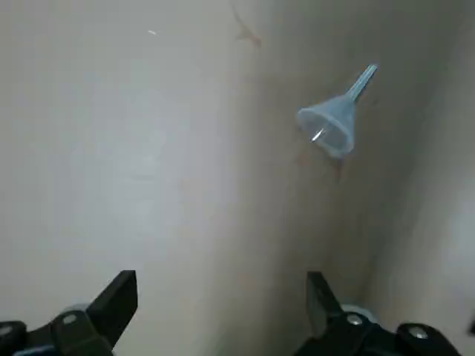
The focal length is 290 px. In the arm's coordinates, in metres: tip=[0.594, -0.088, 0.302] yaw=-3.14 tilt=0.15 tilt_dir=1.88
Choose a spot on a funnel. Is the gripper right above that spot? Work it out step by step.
Funnel: at (323, 122)
Going straight down, the gripper lands at: (227, 162)
Error right in the picture: about 0.147 m
Error up in the picture: about 0.059 m
Picture right, in the arm's axes = (cos(yaw), sin(yaw)) = (cos(-3.14), sin(-3.14)) = (-1.000, -0.002)
Picture up, in the arm's axes = (-sin(yaw), cos(yaw)) = (0.002, -1.000)
Move = error right * picture right + error up * picture up = 0.147 * (-1.000, -0.002) + 0.059 * (0.002, -1.000) = (-0.147, -0.059) m
Target = tip + move = (0.594, -0.088) + (-0.147, -0.059) = (0.447, -0.147) m
Length of the move = sqrt((-0.147)^2 + (-0.059)^2) = 0.158 m
Lined up (within 0.02 m)? 0.158 >= 0.02, so no
